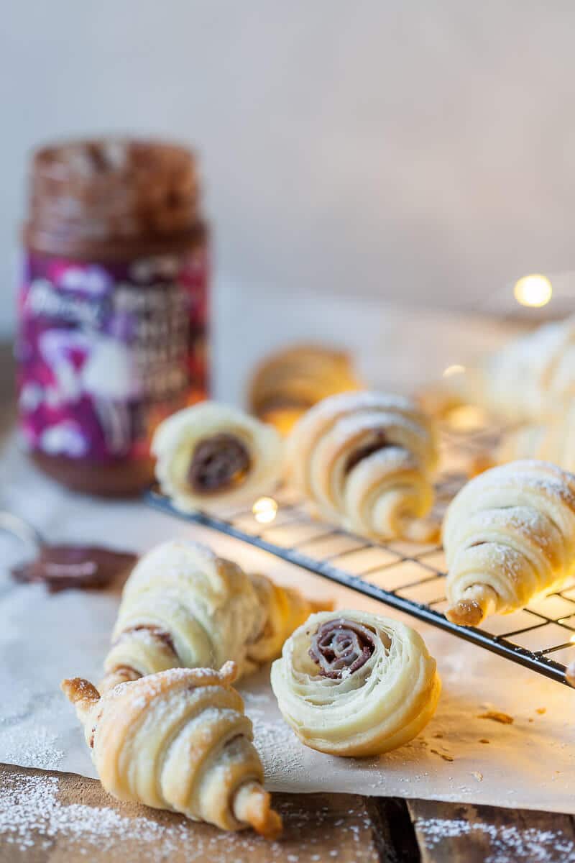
1. Depth estimate for the golden brown pastry crust near column 177, row 746, please.
It's roughly 41.5 centimetres from the lens.
2. Figure out the depth difference between the purple jar label near column 108, row 351 and the closer mini croissant roll near column 198, row 614
The purple jar label near column 108, row 351 is 11.9 centimetres farther back.
3. Compare point column 310, row 39 with the chocolate spread jar near column 109, row 307: which one is closer to the camera?
The chocolate spread jar near column 109, row 307, by the look of it.
4. Measure how far point column 364, row 257 and the purple jar label near column 108, row 351 are from each other.
Around 21.8 centimetres.
5. Would point column 88, row 69 be more than 200 centimetres from the camera in this shot?
no
